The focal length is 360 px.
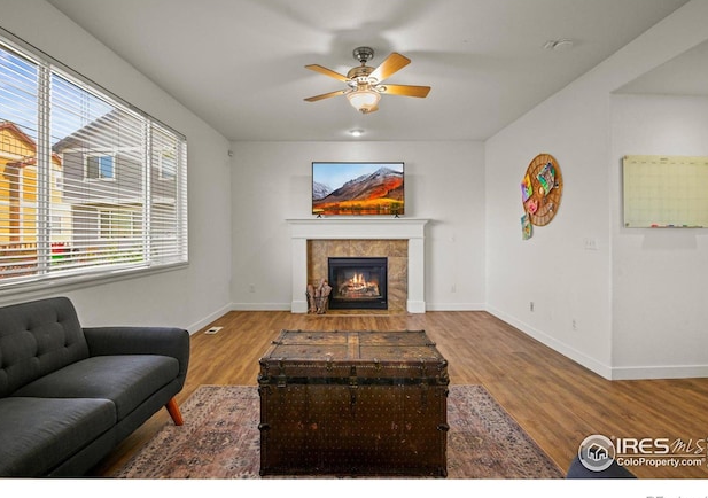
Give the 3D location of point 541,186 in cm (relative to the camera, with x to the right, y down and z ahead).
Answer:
(206, -69, 401)

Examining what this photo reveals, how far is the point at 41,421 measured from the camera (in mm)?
1374

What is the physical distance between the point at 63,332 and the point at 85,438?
32.6 inches

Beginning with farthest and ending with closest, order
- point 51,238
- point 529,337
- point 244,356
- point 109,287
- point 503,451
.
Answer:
1. point 529,337
2. point 244,356
3. point 109,287
4. point 51,238
5. point 503,451

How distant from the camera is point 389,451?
1.72 meters

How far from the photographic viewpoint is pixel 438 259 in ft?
18.9

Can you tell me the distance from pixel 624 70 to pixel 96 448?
4075 millimetres

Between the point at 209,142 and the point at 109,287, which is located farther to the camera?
the point at 209,142

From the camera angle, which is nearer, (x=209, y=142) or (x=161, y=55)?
(x=161, y=55)

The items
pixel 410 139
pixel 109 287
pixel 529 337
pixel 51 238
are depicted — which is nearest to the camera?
pixel 51 238

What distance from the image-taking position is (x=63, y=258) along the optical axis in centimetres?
245

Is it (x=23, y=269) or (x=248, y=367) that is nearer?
(x=23, y=269)

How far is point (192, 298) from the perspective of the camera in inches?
169

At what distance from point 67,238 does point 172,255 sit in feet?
4.66

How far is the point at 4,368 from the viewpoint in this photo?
1.68m

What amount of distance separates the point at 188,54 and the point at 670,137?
4034 millimetres

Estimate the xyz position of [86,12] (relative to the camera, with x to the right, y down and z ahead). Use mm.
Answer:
(-1772, -1571, 2390)

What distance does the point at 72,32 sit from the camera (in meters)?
2.50

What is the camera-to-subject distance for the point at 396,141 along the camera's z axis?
5.65 m

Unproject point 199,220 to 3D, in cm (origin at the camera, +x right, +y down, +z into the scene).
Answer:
(-194, -35, 452)

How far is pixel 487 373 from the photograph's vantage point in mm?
3091

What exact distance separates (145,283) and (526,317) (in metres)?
4.17

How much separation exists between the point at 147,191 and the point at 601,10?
3.88 m
